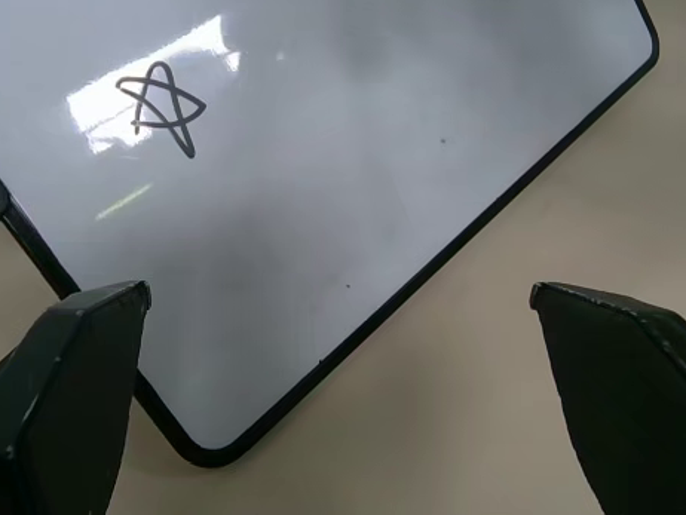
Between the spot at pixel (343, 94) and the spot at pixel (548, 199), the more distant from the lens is the spot at pixel (548, 199).
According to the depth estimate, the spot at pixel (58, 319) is 2.9 inches from the camera.
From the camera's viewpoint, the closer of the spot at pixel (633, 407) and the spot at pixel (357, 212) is the spot at pixel (633, 407).
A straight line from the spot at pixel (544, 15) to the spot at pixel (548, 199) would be 3.0 inches long.
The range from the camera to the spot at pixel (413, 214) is 7.9 inches.
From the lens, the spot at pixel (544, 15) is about 9.6 inches away.
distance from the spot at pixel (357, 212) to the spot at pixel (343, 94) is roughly 1.5 inches
